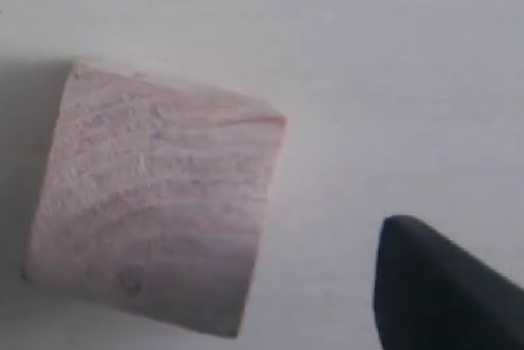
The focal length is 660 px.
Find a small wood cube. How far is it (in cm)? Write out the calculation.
Location: (154, 213)
Edges: (127, 312), (181, 82)
Apparent span = √((181 - 127)² + (312 - 82)²) = 236 px
Actual span ≈ 4.1 cm
Depth = focal length · actual span / apparent span = 660 · 4.1 / 236 = 11.5 cm
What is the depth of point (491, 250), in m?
0.101
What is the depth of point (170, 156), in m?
0.115
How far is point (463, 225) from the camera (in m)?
0.152
